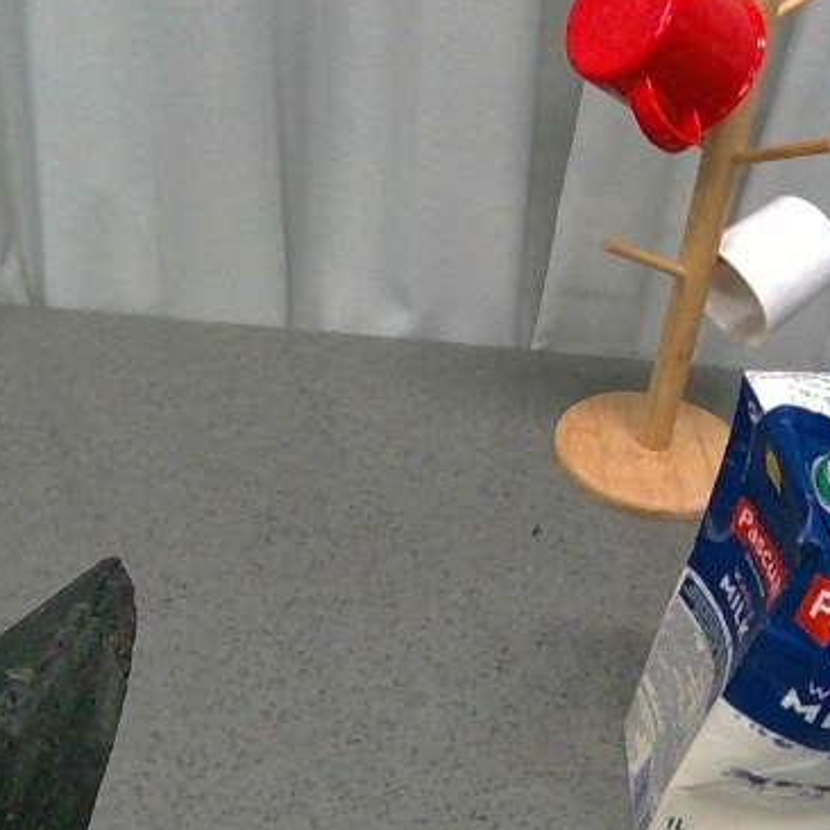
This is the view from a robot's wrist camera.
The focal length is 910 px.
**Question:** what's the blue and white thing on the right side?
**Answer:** a carton of pascual milk

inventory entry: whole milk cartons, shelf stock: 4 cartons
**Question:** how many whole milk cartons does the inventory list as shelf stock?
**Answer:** 4 cartons

**Question:** how far to the milk at pixel <794, 629> from the fingertips
Report lengths in centimetres.
**Answer:** 20.8 cm

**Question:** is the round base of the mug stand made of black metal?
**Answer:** no, it's light wood

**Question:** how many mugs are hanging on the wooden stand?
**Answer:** there are two mugs on the stand.

